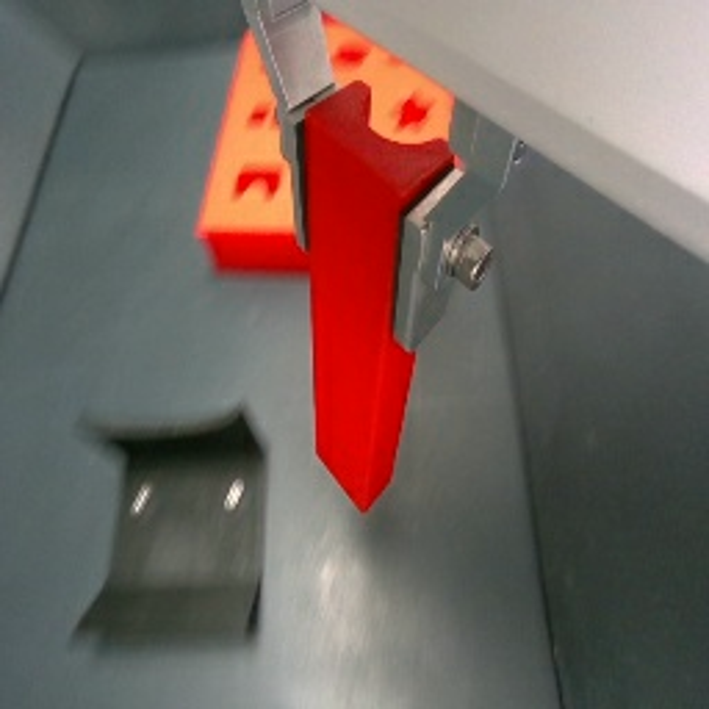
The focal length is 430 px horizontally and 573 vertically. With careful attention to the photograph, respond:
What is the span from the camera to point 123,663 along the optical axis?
311 millimetres

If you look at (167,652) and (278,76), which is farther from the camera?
(167,652)

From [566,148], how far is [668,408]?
25.9 centimetres

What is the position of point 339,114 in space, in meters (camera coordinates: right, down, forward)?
(-0.002, -0.053, 0.127)

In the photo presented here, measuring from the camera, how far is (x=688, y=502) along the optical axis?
0.244 metres

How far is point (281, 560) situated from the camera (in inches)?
12.89

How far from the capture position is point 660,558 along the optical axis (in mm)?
250

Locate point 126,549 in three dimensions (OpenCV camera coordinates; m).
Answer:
(-0.170, 0.113, 0.332)

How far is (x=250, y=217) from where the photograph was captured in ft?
1.262

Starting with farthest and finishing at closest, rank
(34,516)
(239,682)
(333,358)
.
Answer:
(34,516), (239,682), (333,358)

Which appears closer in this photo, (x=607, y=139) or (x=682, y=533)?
(x=607, y=139)

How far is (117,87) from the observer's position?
1.784ft

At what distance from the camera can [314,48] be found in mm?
126

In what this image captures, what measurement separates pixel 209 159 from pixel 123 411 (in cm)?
23.2

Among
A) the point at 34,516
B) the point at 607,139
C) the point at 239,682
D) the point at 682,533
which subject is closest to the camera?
the point at 607,139

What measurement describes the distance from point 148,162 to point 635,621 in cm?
54.4

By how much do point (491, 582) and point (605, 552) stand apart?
7.7 cm

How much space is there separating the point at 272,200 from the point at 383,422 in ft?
0.825

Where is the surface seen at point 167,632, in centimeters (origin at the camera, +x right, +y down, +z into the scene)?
(-11.7, 13.7, 28.1)

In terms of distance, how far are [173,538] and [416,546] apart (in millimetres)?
187

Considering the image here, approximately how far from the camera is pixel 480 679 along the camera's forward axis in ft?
0.952

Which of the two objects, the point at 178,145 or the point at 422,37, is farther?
the point at 178,145

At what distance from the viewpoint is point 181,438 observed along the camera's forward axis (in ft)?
1.043
